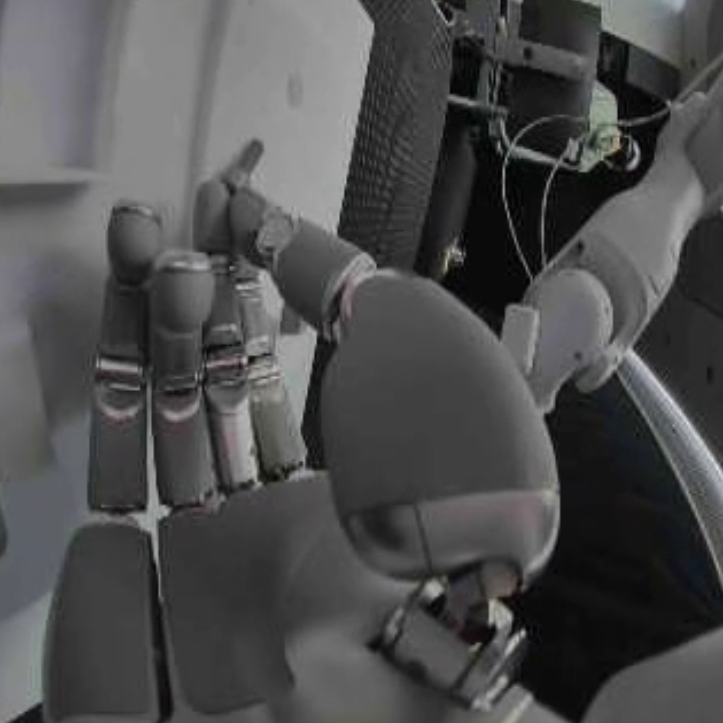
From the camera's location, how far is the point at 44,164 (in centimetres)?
5.5

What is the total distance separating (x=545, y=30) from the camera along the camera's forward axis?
2.588ft

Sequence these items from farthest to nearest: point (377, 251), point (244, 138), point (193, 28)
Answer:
point (377, 251) > point (244, 138) > point (193, 28)

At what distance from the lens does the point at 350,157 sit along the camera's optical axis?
241 mm

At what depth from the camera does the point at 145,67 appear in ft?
0.238

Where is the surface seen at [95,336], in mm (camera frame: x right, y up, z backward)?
(-111, 4, -98)

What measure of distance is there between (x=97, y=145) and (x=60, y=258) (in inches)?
1.42

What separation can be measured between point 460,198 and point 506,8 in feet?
2.478

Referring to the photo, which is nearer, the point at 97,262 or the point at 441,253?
the point at 97,262

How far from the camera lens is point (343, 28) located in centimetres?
16.6

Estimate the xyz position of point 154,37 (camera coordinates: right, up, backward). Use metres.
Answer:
(-0.075, 0.096, -0.069)

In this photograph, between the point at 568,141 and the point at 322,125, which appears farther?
the point at 568,141

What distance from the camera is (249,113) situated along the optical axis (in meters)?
0.122

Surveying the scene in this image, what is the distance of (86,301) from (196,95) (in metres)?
0.086

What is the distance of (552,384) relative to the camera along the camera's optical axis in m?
0.256

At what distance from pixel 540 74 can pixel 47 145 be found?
134.5cm

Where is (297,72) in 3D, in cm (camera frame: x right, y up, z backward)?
(-3.4, 13.3, -14.1)

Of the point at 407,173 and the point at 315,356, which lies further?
the point at 407,173

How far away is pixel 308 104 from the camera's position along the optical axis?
0.534 ft

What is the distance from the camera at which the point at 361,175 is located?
0.916 ft

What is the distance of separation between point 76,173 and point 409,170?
434 millimetres

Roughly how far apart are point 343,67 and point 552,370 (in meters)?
0.266

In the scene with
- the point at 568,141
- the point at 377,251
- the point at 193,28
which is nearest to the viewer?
the point at 193,28
